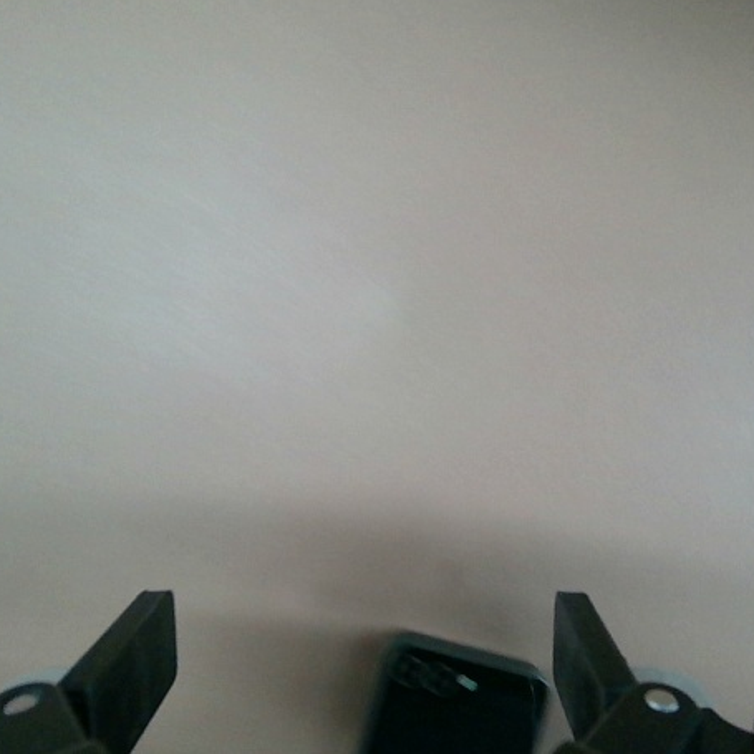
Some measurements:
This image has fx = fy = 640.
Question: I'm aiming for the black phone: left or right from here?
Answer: right

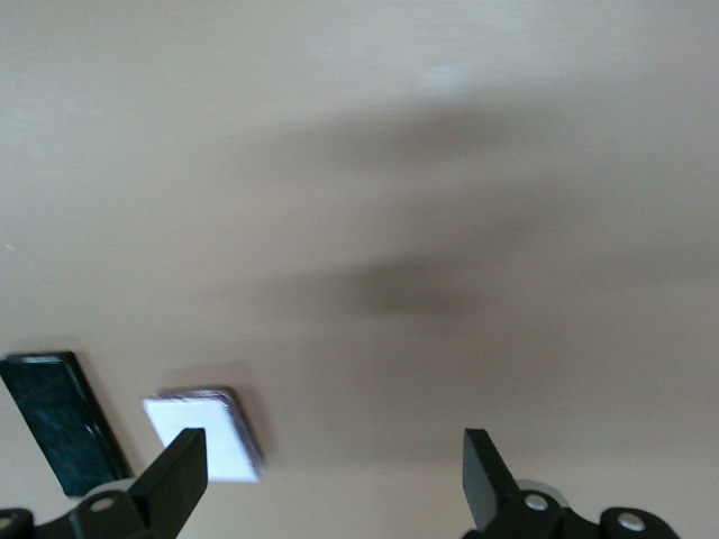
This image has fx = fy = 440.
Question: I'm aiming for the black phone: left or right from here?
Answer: left

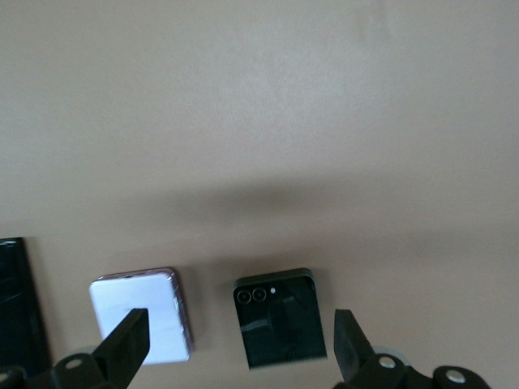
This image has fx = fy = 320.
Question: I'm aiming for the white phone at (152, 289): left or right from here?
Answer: left

